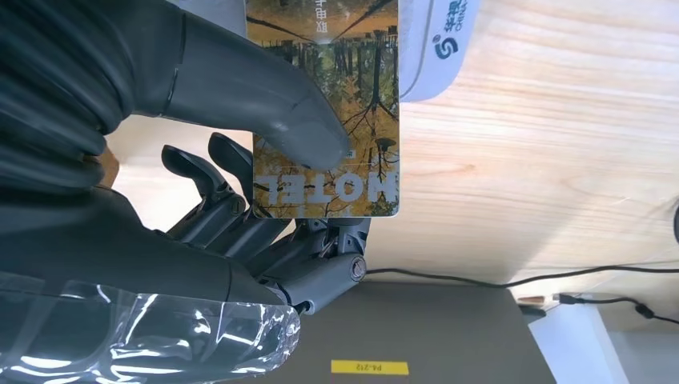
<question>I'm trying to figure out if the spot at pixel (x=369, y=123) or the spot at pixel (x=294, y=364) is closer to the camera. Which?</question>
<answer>the spot at pixel (x=369, y=123)</answer>
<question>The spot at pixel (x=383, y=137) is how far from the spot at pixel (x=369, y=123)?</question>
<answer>about 0.7 cm</answer>
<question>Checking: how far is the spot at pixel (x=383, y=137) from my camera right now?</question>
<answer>about 12.8 cm</answer>
